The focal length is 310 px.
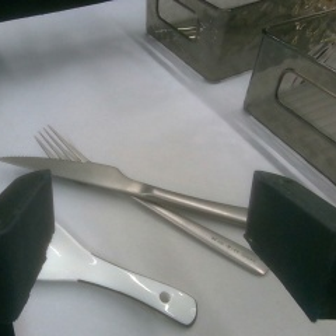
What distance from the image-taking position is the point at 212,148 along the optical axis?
0.269 meters

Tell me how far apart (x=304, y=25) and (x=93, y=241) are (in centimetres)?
24.9

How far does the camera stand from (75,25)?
0.420 meters

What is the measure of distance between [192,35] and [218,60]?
42 millimetres

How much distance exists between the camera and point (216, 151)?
0.267m

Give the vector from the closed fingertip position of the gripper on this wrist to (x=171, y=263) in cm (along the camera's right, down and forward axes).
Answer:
(1.0, 5.4, 8.3)

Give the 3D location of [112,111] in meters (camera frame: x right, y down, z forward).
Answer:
(-0.055, -0.056, 0.296)

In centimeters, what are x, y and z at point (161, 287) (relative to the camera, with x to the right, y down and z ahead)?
(-0.4, 6.8, 17.4)

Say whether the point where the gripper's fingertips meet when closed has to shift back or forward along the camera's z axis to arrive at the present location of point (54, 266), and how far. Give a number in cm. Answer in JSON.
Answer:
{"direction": "forward", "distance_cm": 6.2}

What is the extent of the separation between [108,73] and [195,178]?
0.174 m

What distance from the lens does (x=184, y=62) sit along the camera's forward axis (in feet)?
1.187

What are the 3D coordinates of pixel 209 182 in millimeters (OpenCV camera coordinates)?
(31, 11, 243)

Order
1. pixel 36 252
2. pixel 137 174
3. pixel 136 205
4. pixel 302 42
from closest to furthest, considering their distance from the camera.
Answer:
pixel 36 252, pixel 136 205, pixel 137 174, pixel 302 42

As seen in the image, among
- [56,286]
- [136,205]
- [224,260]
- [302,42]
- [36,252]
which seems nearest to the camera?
[36,252]

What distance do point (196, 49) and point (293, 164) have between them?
0.513ft

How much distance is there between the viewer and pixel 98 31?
409 millimetres

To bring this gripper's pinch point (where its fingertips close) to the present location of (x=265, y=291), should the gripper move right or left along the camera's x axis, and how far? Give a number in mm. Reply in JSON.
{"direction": "right", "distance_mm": 65}

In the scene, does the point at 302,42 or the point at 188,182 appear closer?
the point at 188,182

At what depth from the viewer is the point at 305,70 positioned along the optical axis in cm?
23.0

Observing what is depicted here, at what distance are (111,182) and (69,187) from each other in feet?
0.122

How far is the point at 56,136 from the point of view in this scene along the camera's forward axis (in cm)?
26.6

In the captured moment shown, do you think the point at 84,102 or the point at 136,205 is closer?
the point at 136,205

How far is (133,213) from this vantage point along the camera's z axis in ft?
0.717

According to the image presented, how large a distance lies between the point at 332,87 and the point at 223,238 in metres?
0.123

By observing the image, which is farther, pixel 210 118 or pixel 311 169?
pixel 210 118

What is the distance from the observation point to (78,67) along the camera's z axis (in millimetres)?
347

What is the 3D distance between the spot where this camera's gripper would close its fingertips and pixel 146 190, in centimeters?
10.7
